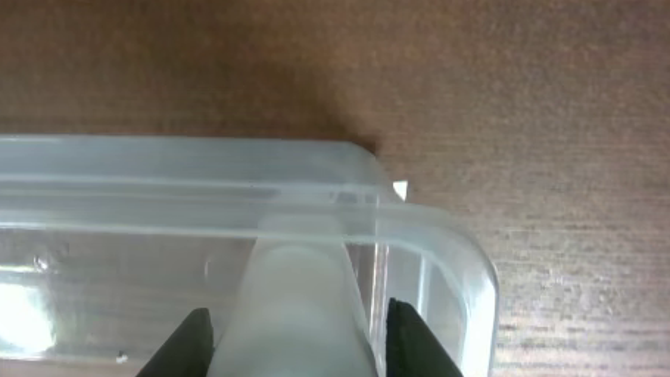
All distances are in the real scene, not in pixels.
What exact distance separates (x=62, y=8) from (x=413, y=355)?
0.583 ft

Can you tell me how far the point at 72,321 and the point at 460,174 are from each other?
0.189 meters

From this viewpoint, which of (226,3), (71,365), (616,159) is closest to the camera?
(226,3)

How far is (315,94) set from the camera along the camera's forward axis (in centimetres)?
18.5

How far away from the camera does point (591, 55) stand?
7.23 inches

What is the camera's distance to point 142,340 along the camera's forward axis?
0.729 ft

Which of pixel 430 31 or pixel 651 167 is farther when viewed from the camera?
pixel 651 167

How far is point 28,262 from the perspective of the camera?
0.677ft

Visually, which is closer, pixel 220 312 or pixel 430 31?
pixel 430 31

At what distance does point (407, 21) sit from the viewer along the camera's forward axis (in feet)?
0.581

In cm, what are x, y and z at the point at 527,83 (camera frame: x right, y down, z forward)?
(7.2, -4.0, 18.6)

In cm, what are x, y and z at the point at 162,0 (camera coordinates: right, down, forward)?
(-6.5, -7.1, 17.1)

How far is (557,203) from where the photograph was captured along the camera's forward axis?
0.204 meters

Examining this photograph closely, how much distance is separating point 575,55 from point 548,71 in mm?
10

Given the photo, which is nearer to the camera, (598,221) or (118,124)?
(118,124)

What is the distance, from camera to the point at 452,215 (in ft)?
0.671

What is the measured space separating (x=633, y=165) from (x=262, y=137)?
0.145 metres

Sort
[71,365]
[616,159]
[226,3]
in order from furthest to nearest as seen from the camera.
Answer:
[71,365] > [616,159] > [226,3]

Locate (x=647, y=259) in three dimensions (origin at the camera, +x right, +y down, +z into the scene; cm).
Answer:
(12.7, 2.9, 21.4)

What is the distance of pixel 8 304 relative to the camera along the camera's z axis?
21.4cm

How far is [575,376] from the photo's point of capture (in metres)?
0.233

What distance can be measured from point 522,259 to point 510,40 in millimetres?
91

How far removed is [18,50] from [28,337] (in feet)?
0.455
